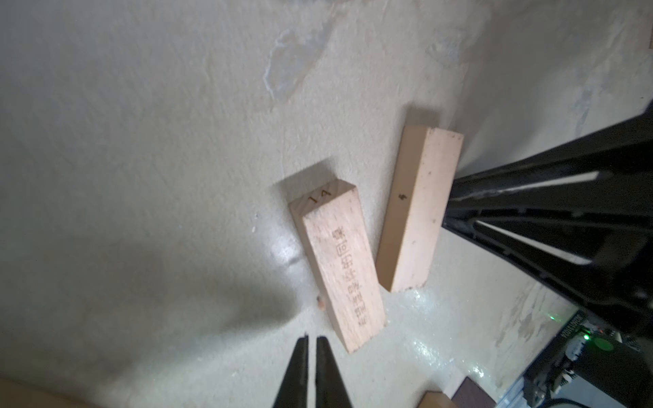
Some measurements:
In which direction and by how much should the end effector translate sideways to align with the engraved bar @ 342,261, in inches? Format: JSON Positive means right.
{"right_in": 0.5}

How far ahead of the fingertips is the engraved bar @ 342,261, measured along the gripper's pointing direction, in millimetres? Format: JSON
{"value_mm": 11}

